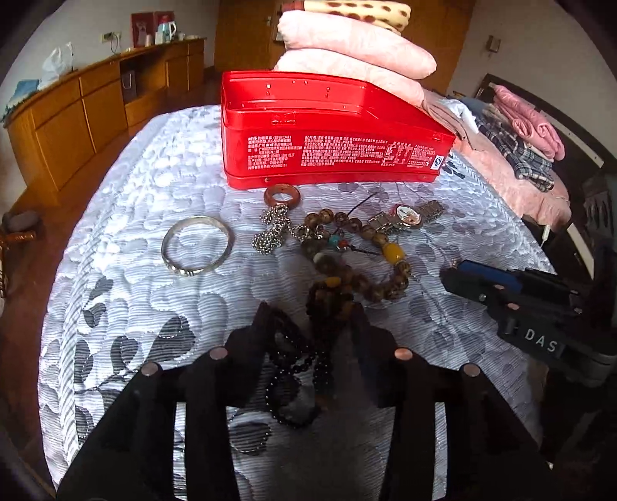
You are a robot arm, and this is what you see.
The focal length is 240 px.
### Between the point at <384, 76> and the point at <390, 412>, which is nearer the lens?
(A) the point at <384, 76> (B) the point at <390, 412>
(B)

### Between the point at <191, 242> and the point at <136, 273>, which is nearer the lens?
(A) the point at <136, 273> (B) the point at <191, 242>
(A)

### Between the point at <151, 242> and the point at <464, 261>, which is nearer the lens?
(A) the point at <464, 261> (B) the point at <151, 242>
(B)

